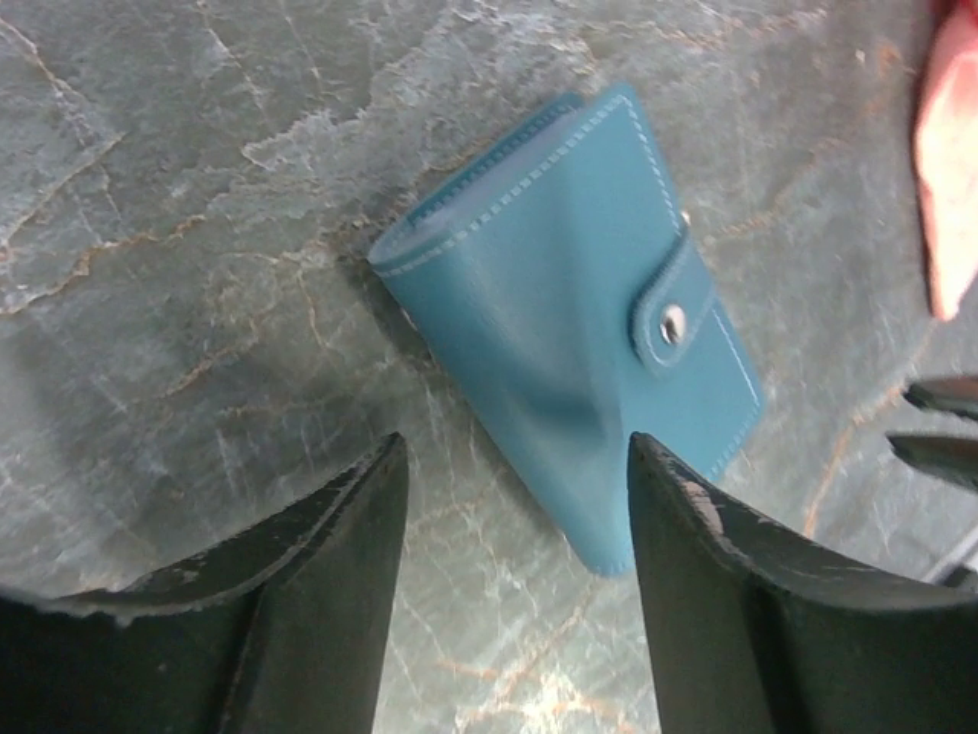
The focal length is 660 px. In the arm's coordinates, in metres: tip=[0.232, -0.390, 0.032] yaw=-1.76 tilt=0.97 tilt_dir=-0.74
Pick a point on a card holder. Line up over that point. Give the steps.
Card holder: at (543, 268)
Spot straight below the gripper: (503, 448)
Error right in the picture: about 0.002 m
Error up in the picture: about 0.040 m
Picture right, in the arm's axes = (cos(yaw), sin(yaw)) = (cos(-1.76), sin(-1.76)) = (-0.188, -0.982)
Picture up, in the arm's axes = (-sin(yaw), cos(yaw)) = (0.982, -0.188)
Move = error right * picture right + error up * picture up = 0.002 * (-0.188, -0.982) + 0.040 * (0.982, -0.188) = (0.039, -0.009) m
Target = tip + move = (0.232, -0.390) + (0.039, -0.009) = (0.271, -0.399) m
Length of the move = sqrt(0.039^2 + (-0.009)^2) = 0.040 m
Lined up already (within 0.02 m)? 0.040 >= 0.02, so no
